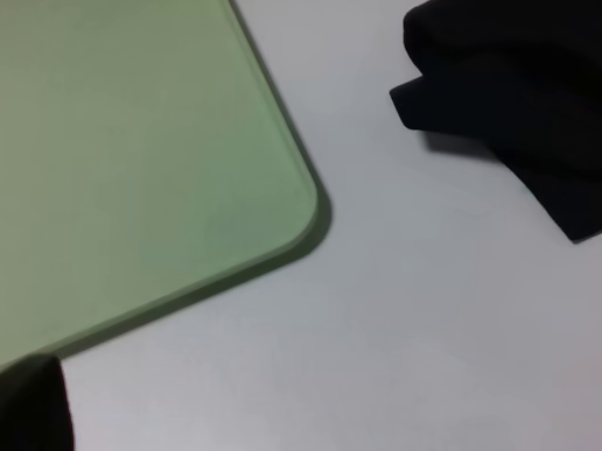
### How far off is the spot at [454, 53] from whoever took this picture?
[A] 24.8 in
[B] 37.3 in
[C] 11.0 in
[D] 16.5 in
D

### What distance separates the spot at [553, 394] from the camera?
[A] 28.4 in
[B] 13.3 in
B

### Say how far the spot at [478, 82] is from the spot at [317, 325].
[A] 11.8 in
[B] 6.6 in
B

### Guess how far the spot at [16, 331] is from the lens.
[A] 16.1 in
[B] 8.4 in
A

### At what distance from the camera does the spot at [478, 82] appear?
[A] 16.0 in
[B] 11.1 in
A

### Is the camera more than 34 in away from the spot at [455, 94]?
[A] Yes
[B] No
B

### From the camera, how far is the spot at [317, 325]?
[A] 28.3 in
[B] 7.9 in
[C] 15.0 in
C

